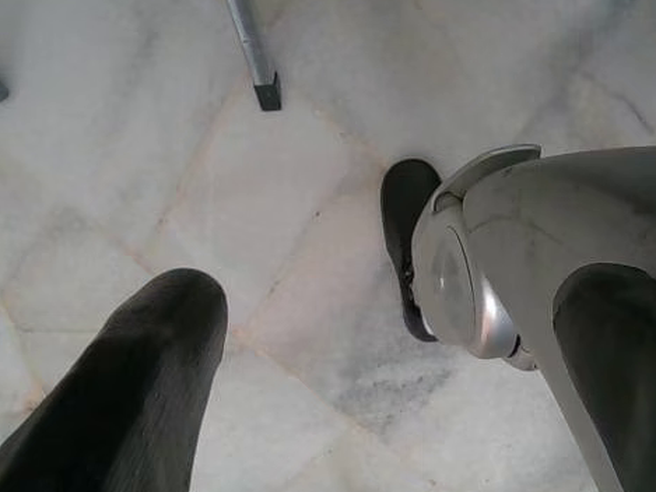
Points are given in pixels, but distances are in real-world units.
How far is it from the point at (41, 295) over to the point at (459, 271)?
Close to 53.2 cm.

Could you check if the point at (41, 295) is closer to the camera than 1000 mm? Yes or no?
yes

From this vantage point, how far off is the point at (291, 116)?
It's 60.0 cm away.

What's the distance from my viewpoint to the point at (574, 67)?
About 57.2 cm.

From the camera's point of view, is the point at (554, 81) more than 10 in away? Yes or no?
yes

